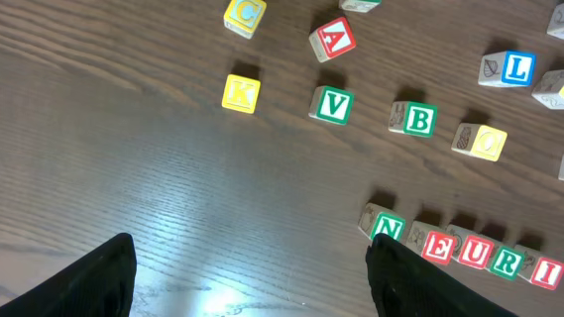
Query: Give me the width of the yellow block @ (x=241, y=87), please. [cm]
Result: Around 2.9 cm, I'd say.
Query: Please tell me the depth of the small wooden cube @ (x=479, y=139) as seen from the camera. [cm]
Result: About 30.8 cm from the camera.
